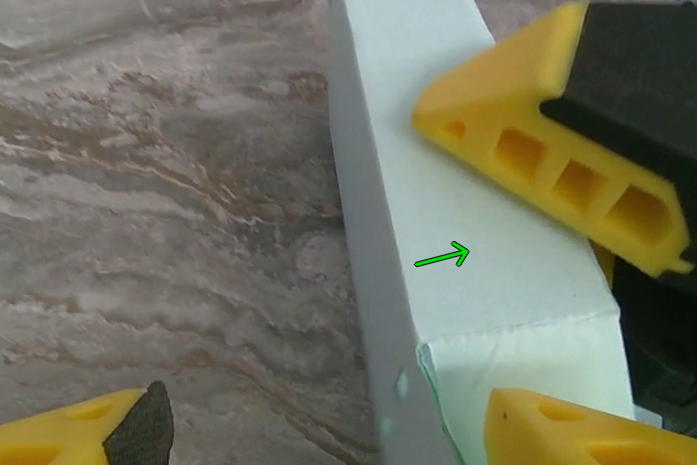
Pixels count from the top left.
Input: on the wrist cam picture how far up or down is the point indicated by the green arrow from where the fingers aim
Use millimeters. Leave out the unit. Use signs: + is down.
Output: -19
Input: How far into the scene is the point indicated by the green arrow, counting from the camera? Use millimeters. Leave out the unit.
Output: 110
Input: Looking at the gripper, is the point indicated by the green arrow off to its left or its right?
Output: right
